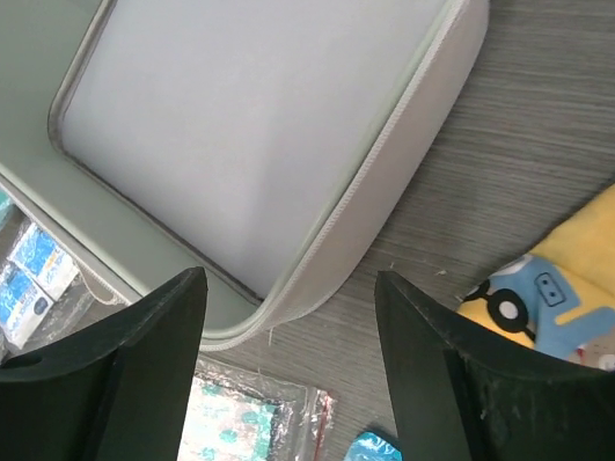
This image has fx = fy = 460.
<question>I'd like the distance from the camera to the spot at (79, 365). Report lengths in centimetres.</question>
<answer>7.1 centimetres.</answer>
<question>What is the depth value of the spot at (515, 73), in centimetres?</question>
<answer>23.3 centimetres.</answer>
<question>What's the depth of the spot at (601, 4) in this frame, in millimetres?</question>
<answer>221 millimetres.</answer>
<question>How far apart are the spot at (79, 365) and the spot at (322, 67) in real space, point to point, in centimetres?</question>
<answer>22.9 centimetres.</answer>
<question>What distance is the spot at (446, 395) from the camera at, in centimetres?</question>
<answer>8.3 centimetres.</answer>
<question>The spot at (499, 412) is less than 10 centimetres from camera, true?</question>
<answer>Yes.</answer>
